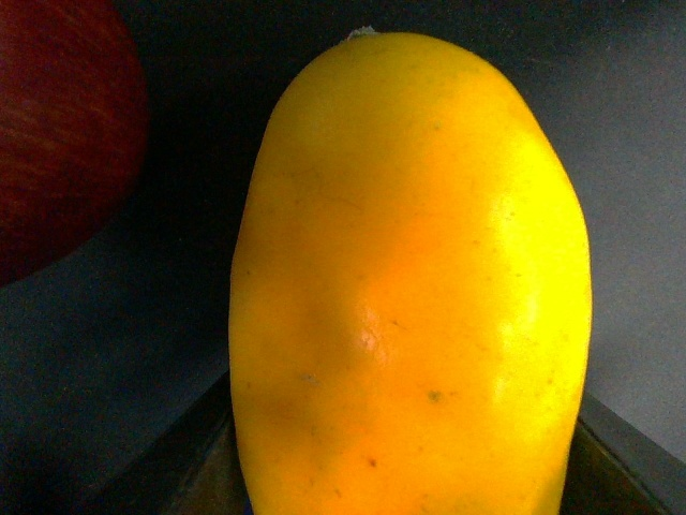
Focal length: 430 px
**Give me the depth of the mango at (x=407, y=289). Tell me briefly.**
Approximately 0.060 meters.

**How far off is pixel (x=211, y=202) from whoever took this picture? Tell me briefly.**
It's 0.109 meters away.

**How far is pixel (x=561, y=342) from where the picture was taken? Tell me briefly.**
0.064 meters from the camera.

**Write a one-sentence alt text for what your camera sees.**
A close-up of a smooth yellow-orange fruit resembling a mango, with part of a rounded dark red object at the upper left against a dark grey surface.

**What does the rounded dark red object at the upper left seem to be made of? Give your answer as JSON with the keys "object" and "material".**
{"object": "rounded dark red object", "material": "seems to be fruit, with a smooth streaked skin"}

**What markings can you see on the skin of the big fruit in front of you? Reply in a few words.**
Small dark specks

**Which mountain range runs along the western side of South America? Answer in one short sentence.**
The Andes run along the western side of South America.

